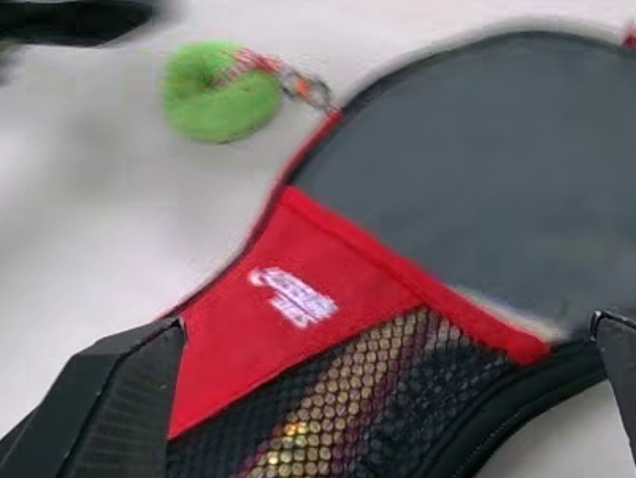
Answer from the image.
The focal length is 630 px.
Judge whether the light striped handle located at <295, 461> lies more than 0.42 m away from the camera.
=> No
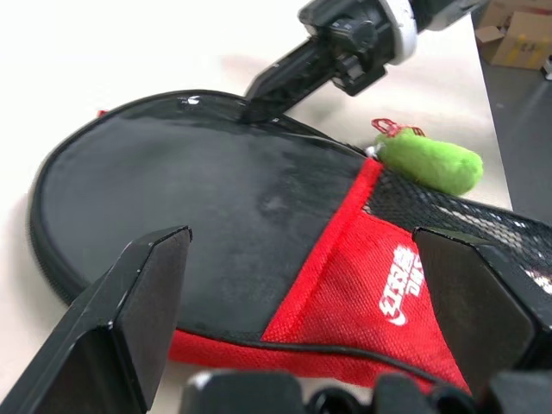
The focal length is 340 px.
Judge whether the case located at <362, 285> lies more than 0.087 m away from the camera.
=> Yes
